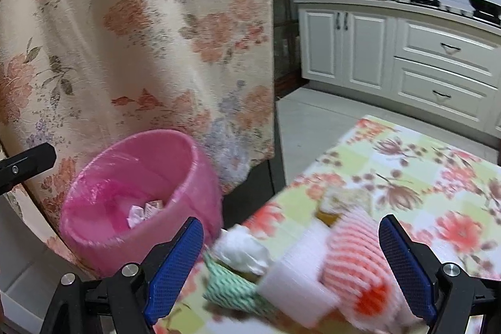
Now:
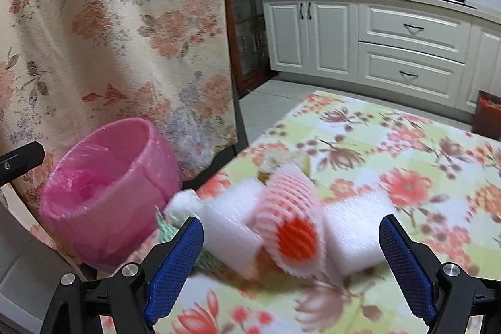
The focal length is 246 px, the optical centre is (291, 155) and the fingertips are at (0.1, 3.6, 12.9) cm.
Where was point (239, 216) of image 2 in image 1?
[311, 272]
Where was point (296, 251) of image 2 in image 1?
[369, 308]
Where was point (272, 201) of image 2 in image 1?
[347, 257]
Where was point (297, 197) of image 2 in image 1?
[371, 250]
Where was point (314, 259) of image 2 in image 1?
[383, 314]
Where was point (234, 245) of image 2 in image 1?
[305, 301]
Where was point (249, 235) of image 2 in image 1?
[322, 292]
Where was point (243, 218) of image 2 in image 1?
[316, 273]
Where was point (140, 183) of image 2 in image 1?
[184, 213]
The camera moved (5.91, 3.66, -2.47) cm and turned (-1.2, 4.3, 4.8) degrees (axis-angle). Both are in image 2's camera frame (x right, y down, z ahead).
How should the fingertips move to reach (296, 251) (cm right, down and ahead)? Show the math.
Match in image 1: (369, 308)
Lens distortion: too large to triangulate
Depth by eye ≈ 20.1 cm
Right of the camera ≈ 0.4 cm
Down from the camera ≈ 8.3 cm
Offset = (right, down, depth) − fingertips = (0.4, 8.3, 20.1) − (0.1, 3.6, 12.9) = (0.3, 4.7, 7.2) cm
Between the fingers? no
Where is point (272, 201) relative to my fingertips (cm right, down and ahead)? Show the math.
Match in image 1: (347, 257)
Lens distortion: too large to triangulate
Depth by eye ≈ 20.7 cm
Right of the camera = (x − centre x) × depth ÷ focal length = (272 − 291) × 20.7 ÷ 246 = -1.6 cm
Down from the camera = (y − centre y) × depth ÷ focal length = (201 − 155) × 20.7 ÷ 246 = 3.9 cm
Offset = (right, down, depth) − fingertips = (-1.6, 3.9, 20.7) − (0.1, 3.6, 12.9) = (-1.7, 0.3, 7.8) cm
Between the fingers? no
